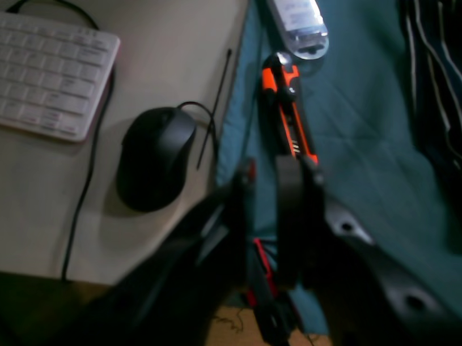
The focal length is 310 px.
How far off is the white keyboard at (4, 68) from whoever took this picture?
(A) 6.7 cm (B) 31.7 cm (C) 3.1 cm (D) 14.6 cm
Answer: (B)
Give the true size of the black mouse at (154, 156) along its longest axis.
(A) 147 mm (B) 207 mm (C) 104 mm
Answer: (C)
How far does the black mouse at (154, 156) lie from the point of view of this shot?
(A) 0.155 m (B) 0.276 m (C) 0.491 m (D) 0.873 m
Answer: (B)
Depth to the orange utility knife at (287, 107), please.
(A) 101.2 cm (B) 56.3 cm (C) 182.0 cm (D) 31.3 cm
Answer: (D)
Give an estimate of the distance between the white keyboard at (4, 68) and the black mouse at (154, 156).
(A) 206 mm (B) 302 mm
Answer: (A)
